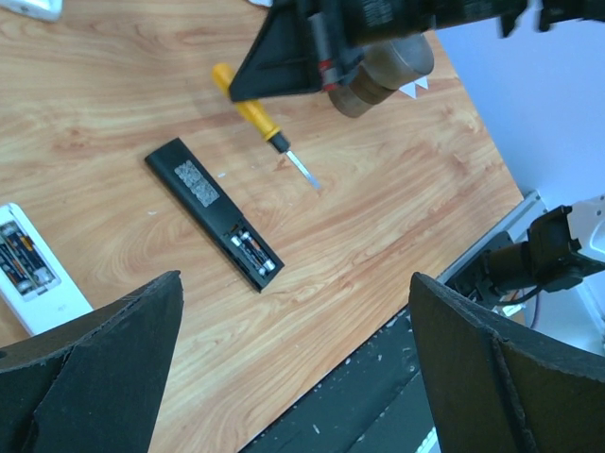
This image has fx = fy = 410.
Operator: If the white remote control at pixel (24, 263) is going to bump into the black remote control at pixel (212, 212) by moving sideways, it has to move which way in the picture, left or right? Return JSON.
Robot: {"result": "right"}
Operator: Does moving the black remote control at pixel (212, 212) a short way to the right in the image take it farther from the white remote control at pixel (24, 263)? Return JSON.
Robot: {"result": "yes"}
